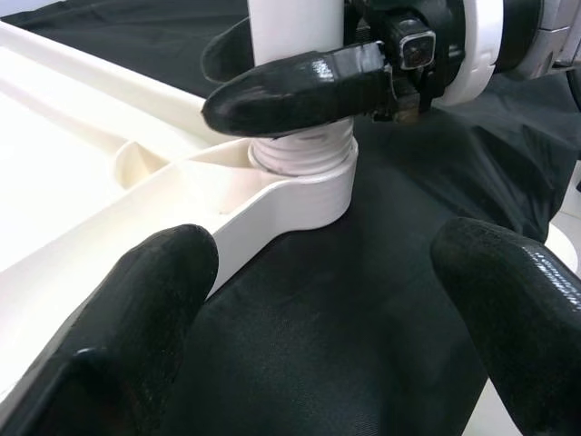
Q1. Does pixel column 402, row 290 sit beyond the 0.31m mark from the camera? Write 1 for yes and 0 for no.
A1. 0

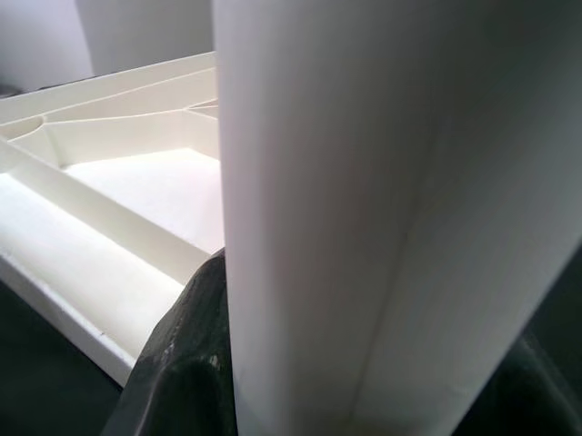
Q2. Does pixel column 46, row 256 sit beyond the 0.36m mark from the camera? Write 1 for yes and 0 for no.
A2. 0

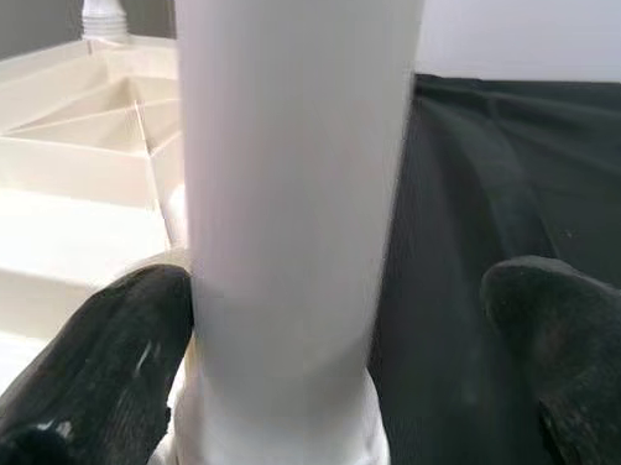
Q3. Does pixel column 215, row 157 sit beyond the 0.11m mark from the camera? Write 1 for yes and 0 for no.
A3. 0

